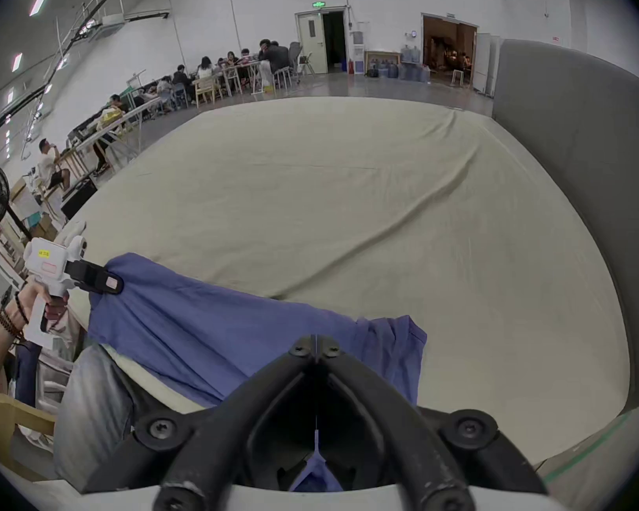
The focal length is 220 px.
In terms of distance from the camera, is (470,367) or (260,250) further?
(260,250)

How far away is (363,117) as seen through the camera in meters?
0.799

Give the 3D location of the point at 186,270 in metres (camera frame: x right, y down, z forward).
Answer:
(-0.254, 0.031, 0.377)

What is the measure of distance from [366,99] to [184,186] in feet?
3.405

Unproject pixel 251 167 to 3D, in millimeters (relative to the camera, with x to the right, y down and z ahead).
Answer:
(-200, -255, 597)

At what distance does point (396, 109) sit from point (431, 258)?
34.89 inches

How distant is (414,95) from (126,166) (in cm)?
445.6

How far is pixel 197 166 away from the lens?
663 millimetres

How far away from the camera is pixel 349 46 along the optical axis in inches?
161.52

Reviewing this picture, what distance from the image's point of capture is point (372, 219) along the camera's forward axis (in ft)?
1.353

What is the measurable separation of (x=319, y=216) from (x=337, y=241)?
0.075 m

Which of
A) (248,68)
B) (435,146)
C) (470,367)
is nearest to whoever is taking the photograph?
(470,367)

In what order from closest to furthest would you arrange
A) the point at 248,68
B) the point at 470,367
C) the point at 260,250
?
the point at 470,367
the point at 260,250
the point at 248,68

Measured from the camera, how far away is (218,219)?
46.1cm

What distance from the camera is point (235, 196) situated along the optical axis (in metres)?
0.509

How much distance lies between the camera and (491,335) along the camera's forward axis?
25.0 centimetres

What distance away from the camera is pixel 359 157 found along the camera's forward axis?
1.869 ft

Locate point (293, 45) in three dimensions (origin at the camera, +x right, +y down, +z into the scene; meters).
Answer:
(-0.539, -4.468, 3.314)

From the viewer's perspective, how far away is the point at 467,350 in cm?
24.7

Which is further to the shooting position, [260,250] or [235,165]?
[235,165]

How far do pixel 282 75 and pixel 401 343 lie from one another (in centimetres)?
537.4

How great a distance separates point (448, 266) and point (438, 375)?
0.177 m
